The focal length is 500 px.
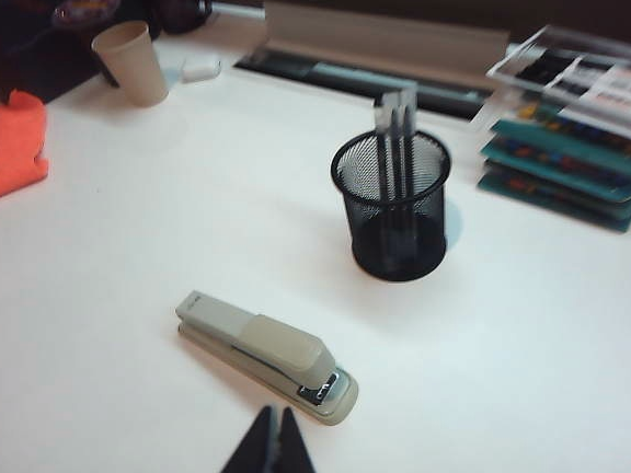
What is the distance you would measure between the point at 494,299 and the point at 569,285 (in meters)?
0.057

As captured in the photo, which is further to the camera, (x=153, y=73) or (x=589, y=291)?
(x=153, y=73)

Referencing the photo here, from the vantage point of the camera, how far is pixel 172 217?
1.741 ft

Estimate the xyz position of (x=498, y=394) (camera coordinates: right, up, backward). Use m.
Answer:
(0.125, -0.107, -0.340)

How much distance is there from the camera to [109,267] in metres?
0.499

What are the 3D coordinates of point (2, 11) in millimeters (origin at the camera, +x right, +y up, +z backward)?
(-451, 325, -719)

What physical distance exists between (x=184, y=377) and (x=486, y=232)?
0.921 feet

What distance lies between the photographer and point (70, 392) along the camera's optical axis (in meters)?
0.410

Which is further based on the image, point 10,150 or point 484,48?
point 10,150

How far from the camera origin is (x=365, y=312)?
0.405 m

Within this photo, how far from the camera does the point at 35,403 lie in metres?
0.410

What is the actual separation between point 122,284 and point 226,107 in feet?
0.949

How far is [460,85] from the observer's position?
592mm

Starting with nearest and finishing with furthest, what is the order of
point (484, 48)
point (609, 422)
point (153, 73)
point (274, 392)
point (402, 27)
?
point (609, 422), point (274, 392), point (484, 48), point (402, 27), point (153, 73)

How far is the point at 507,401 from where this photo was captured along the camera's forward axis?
1.103 ft

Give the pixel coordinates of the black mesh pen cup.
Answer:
(390,205)

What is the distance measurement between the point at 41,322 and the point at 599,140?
0.522 m

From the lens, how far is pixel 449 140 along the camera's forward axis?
529 mm
